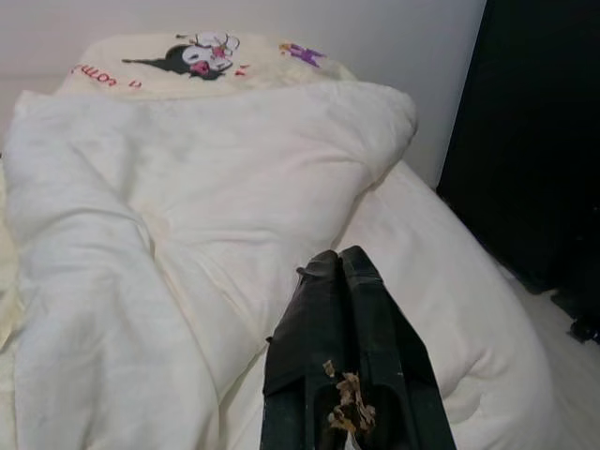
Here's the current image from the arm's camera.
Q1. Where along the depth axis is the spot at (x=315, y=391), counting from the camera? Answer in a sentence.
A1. The camera is separated from the spot at (x=315, y=391) by 62 mm.

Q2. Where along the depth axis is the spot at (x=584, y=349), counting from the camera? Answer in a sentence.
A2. The camera is separated from the spot at (x=584, y=349) by 892 mm.

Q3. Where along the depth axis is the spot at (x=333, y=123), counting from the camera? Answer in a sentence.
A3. The camera is separated from the spot at (x=333, y=123) by 502 mm.

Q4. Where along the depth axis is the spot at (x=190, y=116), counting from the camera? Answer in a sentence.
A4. The camera is separated from the spot at (x=190, y=116) by 491 mm.

